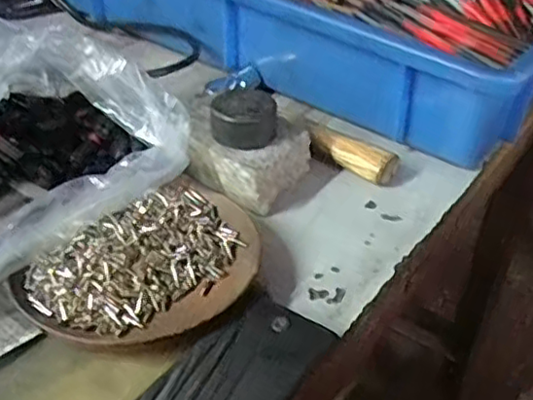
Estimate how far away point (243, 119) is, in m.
0.364
